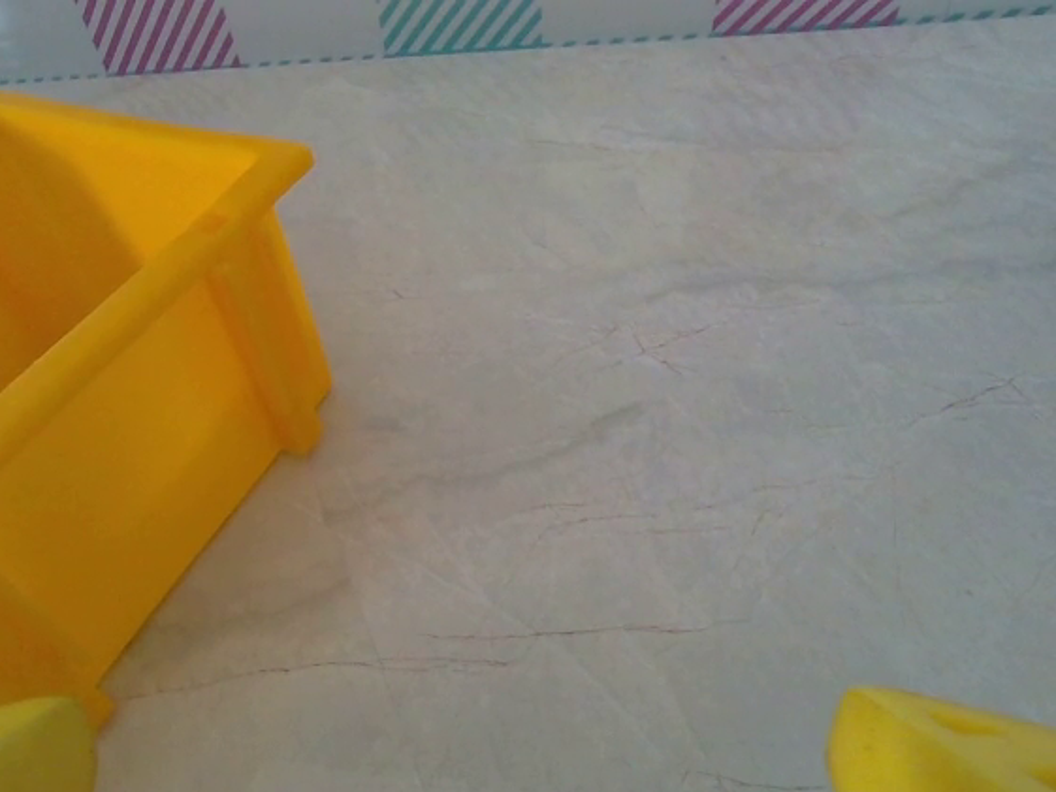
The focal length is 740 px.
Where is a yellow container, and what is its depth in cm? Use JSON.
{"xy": [44, 433], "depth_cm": 13.6}
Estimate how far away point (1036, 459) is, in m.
0.187
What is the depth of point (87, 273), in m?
0.234
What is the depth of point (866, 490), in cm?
18.7
